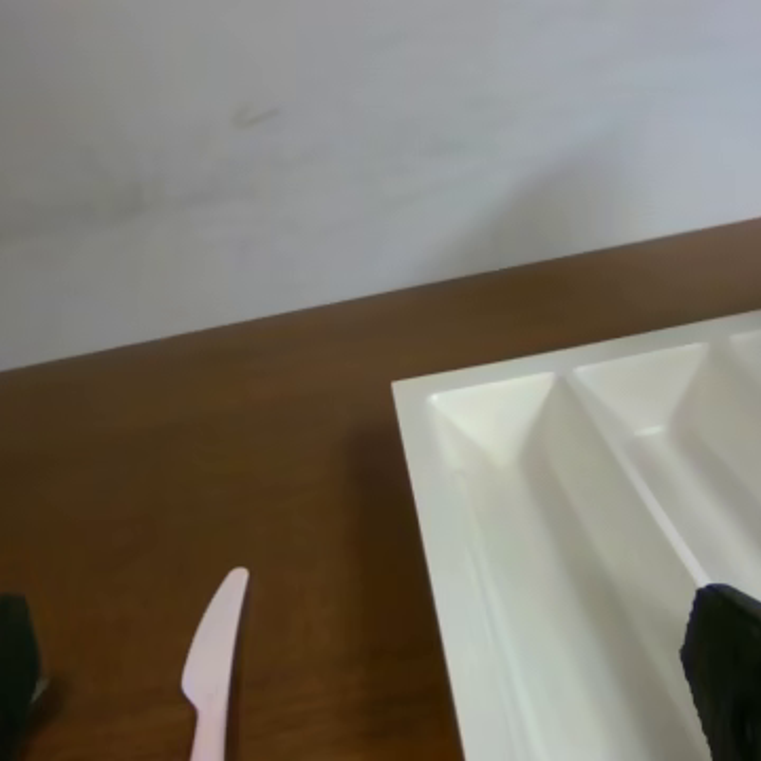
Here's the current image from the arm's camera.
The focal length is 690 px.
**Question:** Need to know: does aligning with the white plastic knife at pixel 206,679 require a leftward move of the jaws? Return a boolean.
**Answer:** True

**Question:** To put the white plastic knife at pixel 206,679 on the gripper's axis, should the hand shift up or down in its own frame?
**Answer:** Down.

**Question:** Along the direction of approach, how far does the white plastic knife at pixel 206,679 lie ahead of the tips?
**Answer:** 14.0 centimeters.

